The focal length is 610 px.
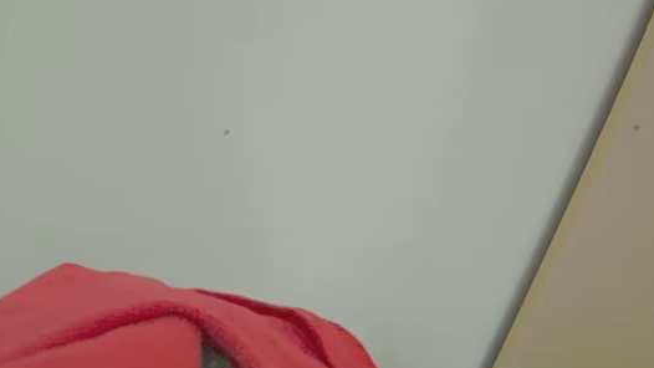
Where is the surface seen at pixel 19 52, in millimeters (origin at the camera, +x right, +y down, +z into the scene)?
(-197, -87, 384)

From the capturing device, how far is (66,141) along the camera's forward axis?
419 mm

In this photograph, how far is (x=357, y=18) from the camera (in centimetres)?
61.0

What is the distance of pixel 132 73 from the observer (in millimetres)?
450

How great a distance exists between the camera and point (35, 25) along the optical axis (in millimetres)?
389

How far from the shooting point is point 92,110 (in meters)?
0.431

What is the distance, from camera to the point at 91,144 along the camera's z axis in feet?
1.425

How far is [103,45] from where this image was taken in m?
0.428

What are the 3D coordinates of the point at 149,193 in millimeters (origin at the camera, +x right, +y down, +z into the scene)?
(-142, 5, 483)

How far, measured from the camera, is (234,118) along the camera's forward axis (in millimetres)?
532

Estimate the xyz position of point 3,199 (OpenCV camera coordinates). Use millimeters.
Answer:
(-221, 5, 391)

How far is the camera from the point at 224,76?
0.514 m

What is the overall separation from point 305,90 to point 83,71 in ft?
0.720
